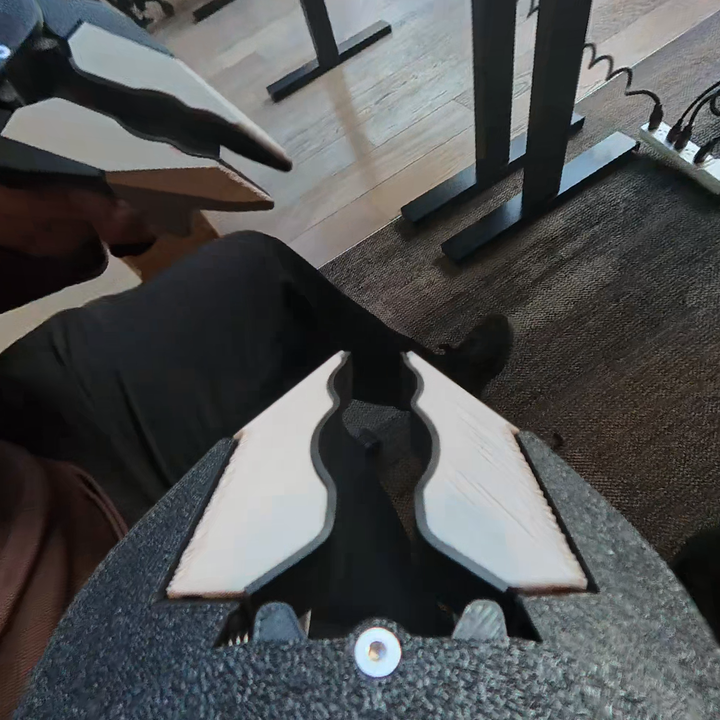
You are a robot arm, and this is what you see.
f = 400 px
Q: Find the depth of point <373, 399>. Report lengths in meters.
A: approximately 0.541 m
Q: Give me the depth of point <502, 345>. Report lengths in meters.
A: approximately 0.781 m
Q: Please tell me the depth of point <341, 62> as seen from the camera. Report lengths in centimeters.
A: approximately 175.2 cm
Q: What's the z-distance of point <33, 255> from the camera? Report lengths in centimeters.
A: approximately 26.7 cm
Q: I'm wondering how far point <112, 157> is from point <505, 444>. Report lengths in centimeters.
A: approximately 18.5 cm
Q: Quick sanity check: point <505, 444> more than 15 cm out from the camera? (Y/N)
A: N
